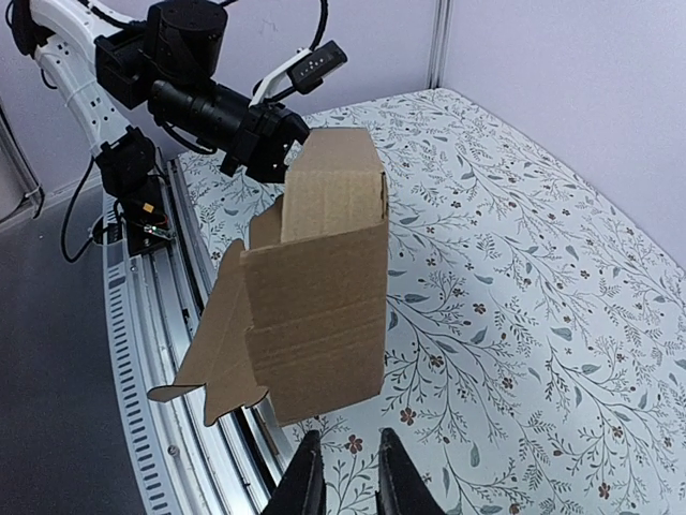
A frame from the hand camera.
**For alignment with the floral table cover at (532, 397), would you move the gripper left or right?**
right

**What is the fingertip distance to the cardboard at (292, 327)? I need it in centimeters. Digits only.**
4.8

**how far till the fingertips are even with the floral table cover
I need it in centimeters. Digits only.**
19.3

